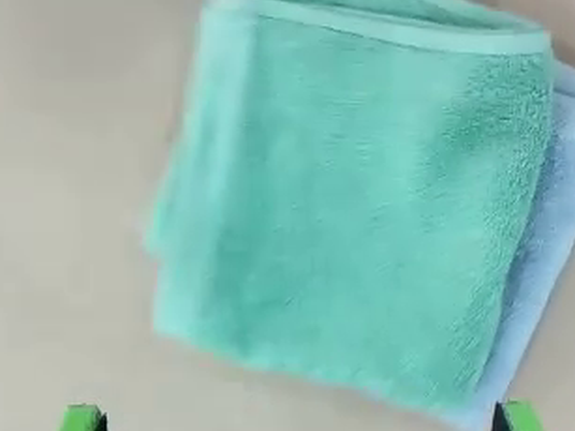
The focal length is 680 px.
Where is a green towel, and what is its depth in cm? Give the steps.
Position in the image: (351, 186)
Edge pixels: (182, 130), (525, 223)
Size in pixels = √((525 - 182)² + (223 - 130)²) = 355 px
Actual size ≈ 16.4 cm
Distance = focal length · actual size / size in pixels = 680 · 16.4 / 355 = 31.4 cm
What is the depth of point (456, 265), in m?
0.296
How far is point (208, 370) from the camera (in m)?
0.395
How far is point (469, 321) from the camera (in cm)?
29.7
